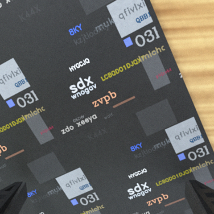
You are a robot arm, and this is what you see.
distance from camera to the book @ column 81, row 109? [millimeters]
108 millimeters
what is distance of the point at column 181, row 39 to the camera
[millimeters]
109 millimeters
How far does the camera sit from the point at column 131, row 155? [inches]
4.5 inches
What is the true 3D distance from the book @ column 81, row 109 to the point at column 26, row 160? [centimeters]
4.1 centimeters
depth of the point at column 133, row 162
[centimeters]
11.5 centimeters
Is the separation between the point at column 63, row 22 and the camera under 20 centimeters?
yes
